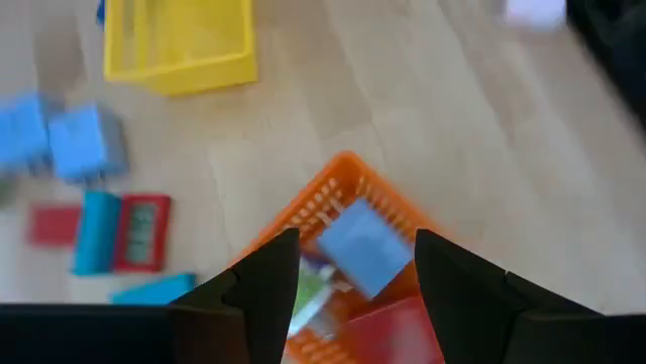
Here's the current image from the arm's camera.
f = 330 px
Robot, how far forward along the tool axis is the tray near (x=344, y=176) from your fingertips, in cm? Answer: 11.7 cm.
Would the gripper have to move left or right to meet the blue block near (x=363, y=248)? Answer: Right.
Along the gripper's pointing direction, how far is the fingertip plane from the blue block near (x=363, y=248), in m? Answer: 0.100 m.
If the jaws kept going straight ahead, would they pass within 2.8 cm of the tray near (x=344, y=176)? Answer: Yes.
